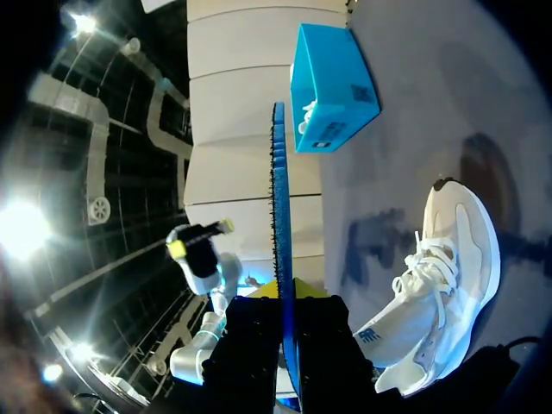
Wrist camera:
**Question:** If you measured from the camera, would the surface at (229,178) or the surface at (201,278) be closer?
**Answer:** The surface at (201,278), I think.

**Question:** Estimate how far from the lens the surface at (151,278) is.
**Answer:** Looks like 4.6m.

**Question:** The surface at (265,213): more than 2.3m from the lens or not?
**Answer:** no

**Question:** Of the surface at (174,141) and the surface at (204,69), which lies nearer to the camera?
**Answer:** The surface at (204,69), it seems.

